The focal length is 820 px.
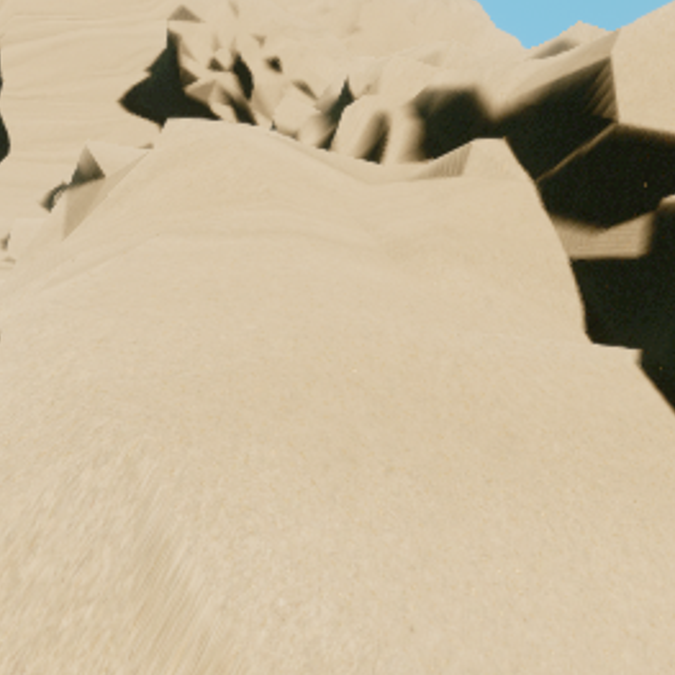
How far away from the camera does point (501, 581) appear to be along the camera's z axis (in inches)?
61.6

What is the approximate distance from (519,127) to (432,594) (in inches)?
186

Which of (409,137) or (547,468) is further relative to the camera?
(409,137)

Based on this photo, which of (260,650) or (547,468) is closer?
(260,650)

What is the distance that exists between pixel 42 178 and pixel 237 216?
10555mm

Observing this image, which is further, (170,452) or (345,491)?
(345,491)

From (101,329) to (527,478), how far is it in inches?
39.7

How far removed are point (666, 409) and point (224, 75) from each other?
507 inches

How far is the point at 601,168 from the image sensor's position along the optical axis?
444cm

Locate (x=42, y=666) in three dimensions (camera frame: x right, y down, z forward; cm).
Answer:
(-44, 49, 120)

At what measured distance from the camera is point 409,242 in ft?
12.0

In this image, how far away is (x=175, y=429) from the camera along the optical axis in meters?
1.46

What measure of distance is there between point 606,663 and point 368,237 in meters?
2.62

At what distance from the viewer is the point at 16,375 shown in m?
1.66

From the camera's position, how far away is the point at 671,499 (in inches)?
83.0

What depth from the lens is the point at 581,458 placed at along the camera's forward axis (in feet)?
6.86

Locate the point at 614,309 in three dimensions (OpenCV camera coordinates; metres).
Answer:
(1.21, -0.14, 3.93)

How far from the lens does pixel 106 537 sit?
51.4 inches

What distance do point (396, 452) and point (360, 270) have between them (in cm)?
130

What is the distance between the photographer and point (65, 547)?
129cm

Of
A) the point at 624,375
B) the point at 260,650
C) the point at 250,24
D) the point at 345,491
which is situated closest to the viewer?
the point at 260,650

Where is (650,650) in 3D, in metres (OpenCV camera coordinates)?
(0.54, 0.55, 1.60)

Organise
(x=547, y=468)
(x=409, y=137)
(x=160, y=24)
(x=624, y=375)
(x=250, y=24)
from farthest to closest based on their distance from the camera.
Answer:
(x=160, y=24) → (x=250, y=24) → (x=409, y=137) → (x=624, y=375) → (x=547, y=468)
